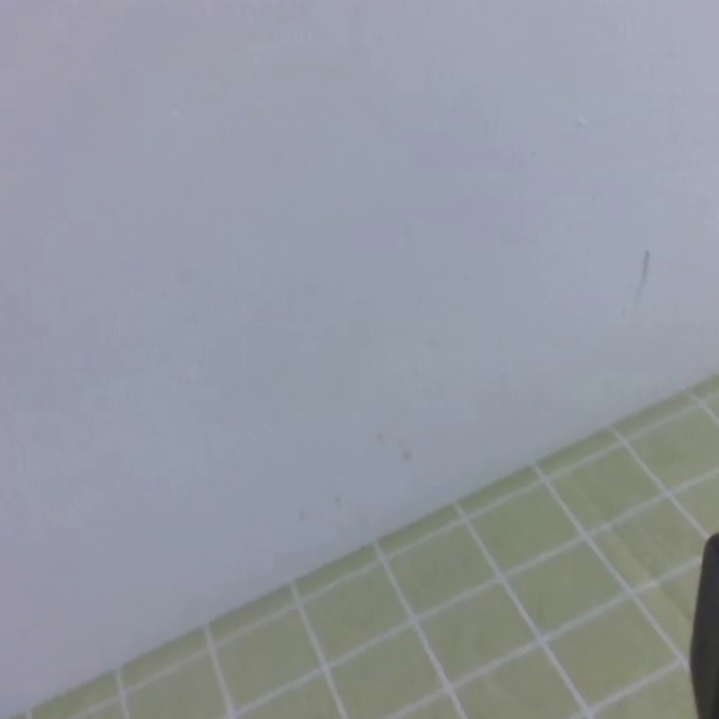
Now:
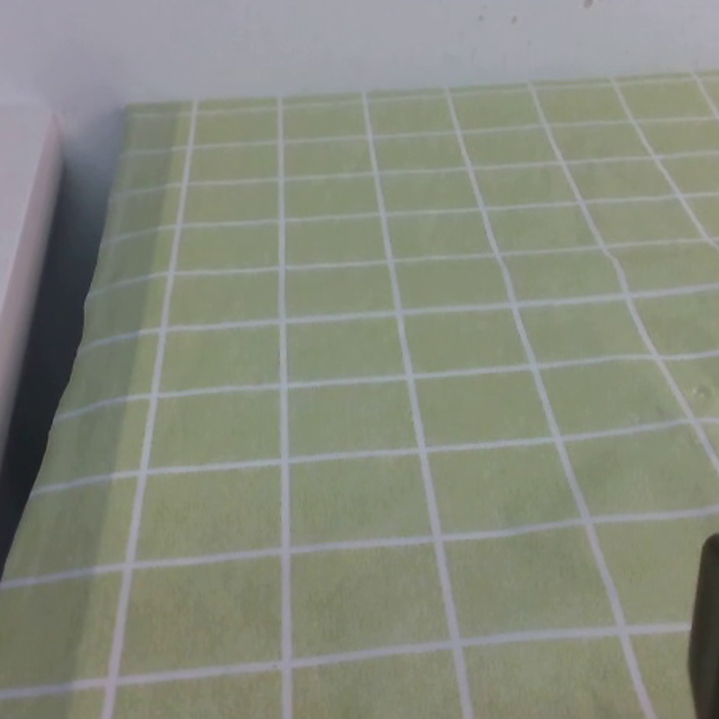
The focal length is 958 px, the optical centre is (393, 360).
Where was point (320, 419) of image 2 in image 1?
out of view
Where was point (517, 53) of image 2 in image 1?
[346, 538]
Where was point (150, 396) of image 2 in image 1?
out of view
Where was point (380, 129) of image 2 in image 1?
[235, 700]
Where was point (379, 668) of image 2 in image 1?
out of view
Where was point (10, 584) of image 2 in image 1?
out of view
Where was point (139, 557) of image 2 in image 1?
out of view
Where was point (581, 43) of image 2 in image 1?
[404, 504]
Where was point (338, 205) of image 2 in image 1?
out of view
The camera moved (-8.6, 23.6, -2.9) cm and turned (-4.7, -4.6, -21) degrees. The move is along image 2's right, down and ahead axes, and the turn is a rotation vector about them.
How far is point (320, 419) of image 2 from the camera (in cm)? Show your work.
Match in image 1: out of view, so can't triangulate
Depth by eye ~ 36.9 cm
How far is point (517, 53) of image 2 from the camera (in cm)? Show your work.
Match in image 1: (346, 538)
Lens distortion: small
Corrected for the turn = (346, 538) rotated by (4.7, 4.6, 21) degrees = (376, 445)
Shift in y = 445 - 53 = 392 px
Pixels from centre = 445 - 360 = 85 px
Depth = (focal length * move down - pixels from centre * move ahead) / shift = (958 * 23.6 - 85 * (-2.9)) / 392 = (22608.8 - (-246.5)) / 392 = 22855.3 / 392 = 58.3 cm
